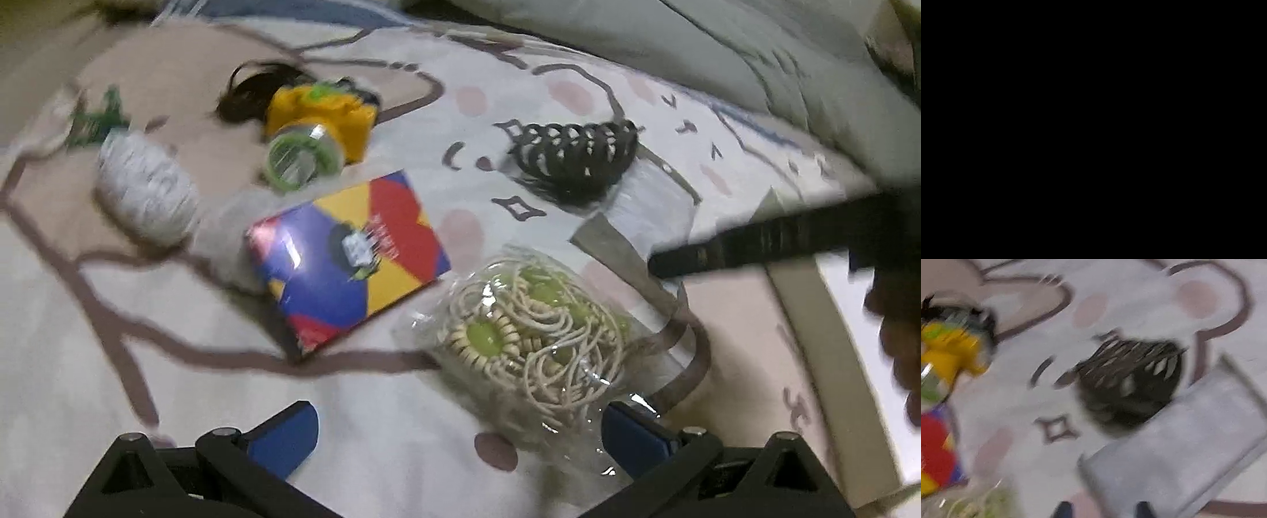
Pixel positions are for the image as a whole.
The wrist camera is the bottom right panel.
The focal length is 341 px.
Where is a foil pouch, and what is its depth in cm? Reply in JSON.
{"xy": [1181, 455], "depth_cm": 20.8}
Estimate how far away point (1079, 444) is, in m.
0.24
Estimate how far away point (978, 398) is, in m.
0.29
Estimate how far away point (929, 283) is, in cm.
39.0
